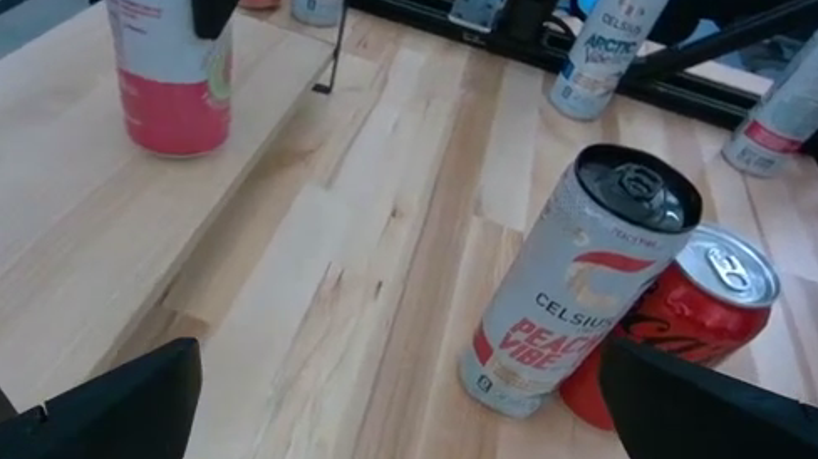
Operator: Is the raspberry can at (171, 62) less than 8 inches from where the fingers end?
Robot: No.
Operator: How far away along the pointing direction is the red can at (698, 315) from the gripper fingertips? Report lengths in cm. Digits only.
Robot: 12.7
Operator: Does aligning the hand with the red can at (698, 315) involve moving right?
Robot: Yes.
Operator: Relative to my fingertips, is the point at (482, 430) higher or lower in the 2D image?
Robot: Lower.
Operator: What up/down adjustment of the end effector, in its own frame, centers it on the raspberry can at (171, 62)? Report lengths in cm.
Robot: up 6.0
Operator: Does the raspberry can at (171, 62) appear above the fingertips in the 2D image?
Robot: Yes.
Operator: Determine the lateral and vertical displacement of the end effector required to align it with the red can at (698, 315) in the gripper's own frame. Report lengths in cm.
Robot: right 14.8, down 4.8
